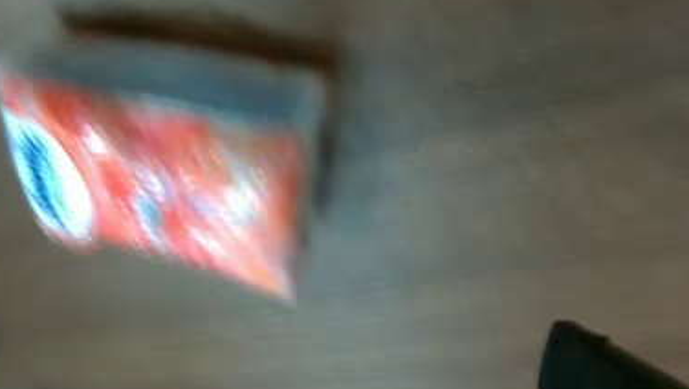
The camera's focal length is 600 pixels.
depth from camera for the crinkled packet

approximately 0.123 m

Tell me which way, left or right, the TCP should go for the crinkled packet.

left

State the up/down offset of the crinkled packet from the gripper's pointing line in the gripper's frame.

up 0.019 m

